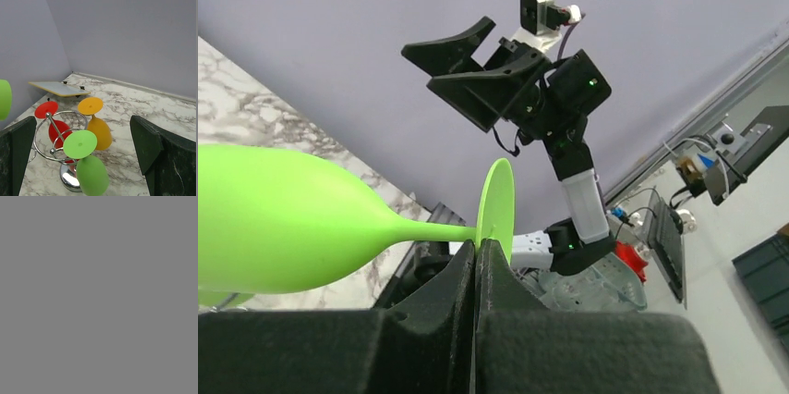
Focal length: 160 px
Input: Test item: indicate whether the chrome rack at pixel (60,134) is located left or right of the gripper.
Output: Left.
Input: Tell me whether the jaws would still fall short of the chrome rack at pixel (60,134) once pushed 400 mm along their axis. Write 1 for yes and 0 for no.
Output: 0
